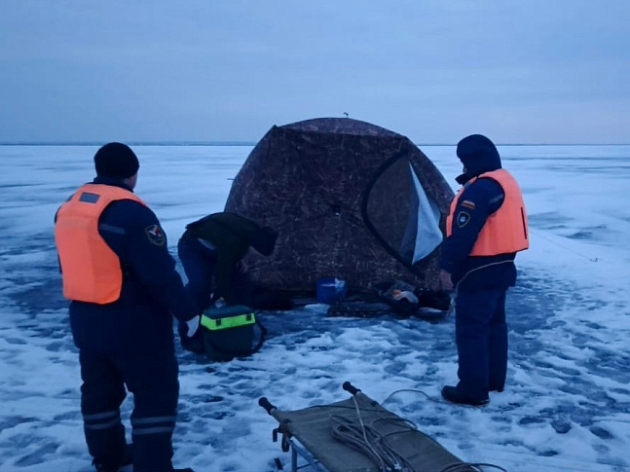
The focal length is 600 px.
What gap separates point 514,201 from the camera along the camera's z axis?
4.21 metres

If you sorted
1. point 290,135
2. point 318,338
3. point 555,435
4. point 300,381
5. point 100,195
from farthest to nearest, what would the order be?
point 290,135, point 318,338, point 300,381, point 555,435, point 100,195

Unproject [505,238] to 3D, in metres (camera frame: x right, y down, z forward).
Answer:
(1.36, 0.02, 4.18)

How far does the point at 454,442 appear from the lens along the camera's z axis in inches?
154

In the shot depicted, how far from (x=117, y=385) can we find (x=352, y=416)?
1.37 m

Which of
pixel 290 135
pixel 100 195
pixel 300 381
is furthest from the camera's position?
pixel 290 135

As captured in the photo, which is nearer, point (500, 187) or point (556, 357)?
point (500, 187)

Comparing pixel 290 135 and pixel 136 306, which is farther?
pixel 290 135

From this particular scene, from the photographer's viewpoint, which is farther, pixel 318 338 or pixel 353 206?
pixel 353 206

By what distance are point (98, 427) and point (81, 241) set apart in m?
1.10

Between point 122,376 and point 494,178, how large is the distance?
8.90 feet

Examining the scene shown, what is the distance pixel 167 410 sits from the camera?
3297 mm

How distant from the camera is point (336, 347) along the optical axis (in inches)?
227

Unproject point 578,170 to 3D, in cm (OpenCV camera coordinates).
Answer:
(1651, -409, 3650)

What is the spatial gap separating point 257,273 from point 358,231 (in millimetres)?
1346

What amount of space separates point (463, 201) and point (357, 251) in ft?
10.8

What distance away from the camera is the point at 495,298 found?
168 inches

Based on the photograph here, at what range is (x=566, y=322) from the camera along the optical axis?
20.9ft

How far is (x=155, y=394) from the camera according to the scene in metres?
3.25

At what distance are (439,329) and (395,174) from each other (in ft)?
6.93

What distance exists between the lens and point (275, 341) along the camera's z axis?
5.98 meters

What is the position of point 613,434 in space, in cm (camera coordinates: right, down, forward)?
(204, 136, 397)

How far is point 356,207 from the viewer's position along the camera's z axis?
739cm
